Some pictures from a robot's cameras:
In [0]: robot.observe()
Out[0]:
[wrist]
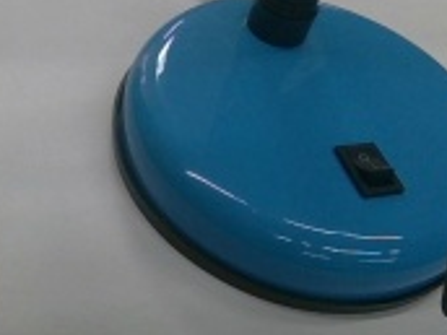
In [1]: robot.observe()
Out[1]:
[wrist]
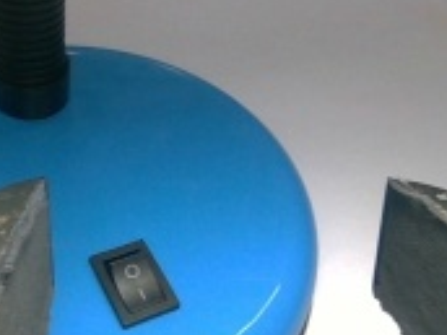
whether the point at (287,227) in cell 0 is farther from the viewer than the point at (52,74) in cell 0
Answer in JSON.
{"result": false}
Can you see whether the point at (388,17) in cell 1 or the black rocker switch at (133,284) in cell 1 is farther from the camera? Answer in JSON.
{"result": "point at (388,17) in cell 1"}
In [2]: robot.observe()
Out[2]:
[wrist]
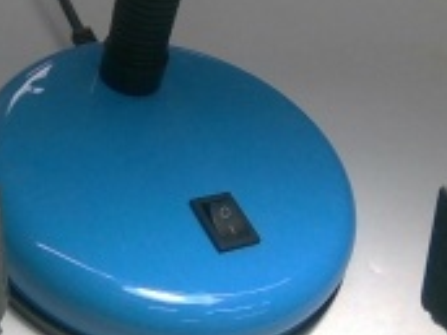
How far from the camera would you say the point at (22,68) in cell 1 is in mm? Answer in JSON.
{"result_mm": 154}
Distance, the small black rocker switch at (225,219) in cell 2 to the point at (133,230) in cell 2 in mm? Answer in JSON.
{"result_mm": 29}
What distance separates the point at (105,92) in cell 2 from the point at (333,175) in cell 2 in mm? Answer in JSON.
{"result_mm": 88}
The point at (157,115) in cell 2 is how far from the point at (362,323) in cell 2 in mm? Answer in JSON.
{"result_mm": 102}
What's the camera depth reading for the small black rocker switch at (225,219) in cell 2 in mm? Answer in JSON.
{"result_mm": 176}
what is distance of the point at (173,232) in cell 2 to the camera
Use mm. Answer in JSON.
{"result_mm": 169}
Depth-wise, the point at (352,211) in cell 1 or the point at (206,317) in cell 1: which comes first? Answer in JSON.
{"result": "point at (206,317) in cell 1"}
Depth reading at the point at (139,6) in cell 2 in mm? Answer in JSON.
{"result_mm": 190}
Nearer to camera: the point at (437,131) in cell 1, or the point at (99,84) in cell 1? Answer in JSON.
{"result": "point at (99,84) in cell 1"}
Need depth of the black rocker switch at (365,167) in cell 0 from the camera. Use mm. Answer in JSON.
{"result_mm": 184}
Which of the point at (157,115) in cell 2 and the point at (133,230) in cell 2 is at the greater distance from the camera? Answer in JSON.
{"result": "point at (157,115) in cell 2"}
